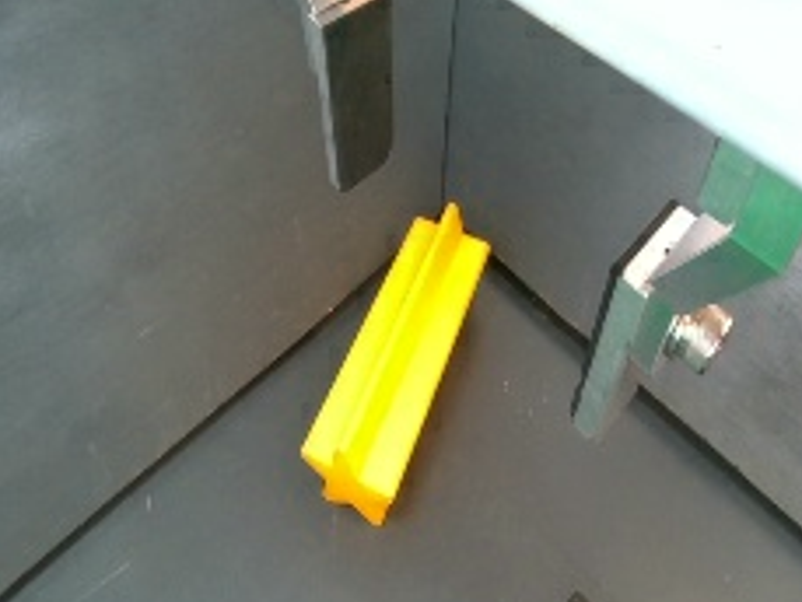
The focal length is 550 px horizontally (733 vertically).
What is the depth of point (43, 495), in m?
0.286
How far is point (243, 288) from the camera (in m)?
0.335
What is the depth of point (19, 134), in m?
0.275
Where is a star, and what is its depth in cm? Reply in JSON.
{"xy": [390, 372], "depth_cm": 29.7}
